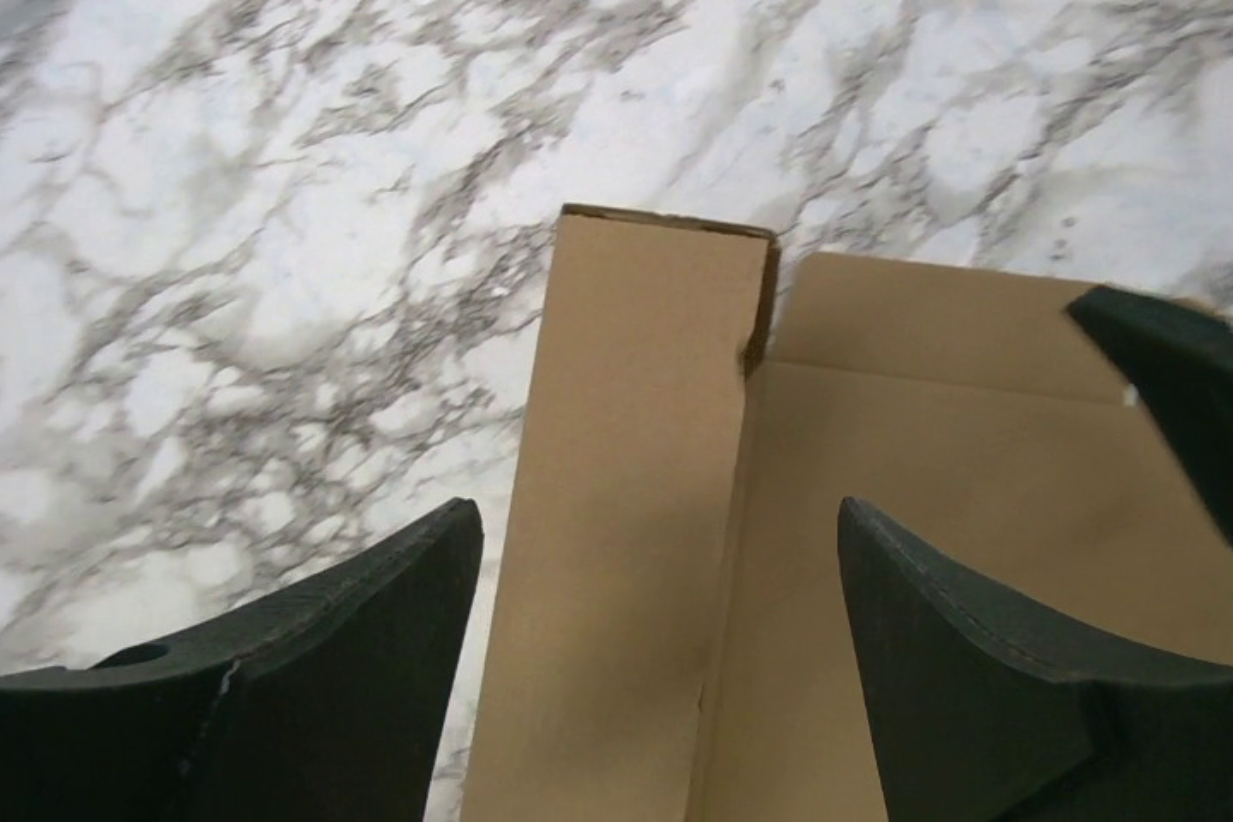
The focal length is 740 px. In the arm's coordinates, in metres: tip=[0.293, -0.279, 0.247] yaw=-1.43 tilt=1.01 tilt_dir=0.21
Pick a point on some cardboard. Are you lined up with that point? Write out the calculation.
Cardboard: pixel (935, 403)
Going straight down, the gripper lands at: (686, 515)
Error right in the image ≈ 0.106 m
Error up in the image ≈ 0.056 m
Image right, in the arm's axes = (cos(yaw), sin(yaw)) = (cos(-1.43), sin(-1.43)) = (0.140, -0.990)
Image up, in the arm's axes = (-sin(yaw), cos(yaw)) = (0.990, 0.140)
Move = error right × image right + error up × image up = 0.106 × (0.140, -0.990) + 0.056 × (0.990, 0.140) = (0.070, -0.097) m
New position = tip + move = (0.293, -0.279) + (0.070, -0.097) = (0.363, -0.376) m
Length of the move = √(0.070² + (-0.097)²) = 0.120 m
Lined up (within 0.02 m)? 0.120 ≥ 0.02, so no
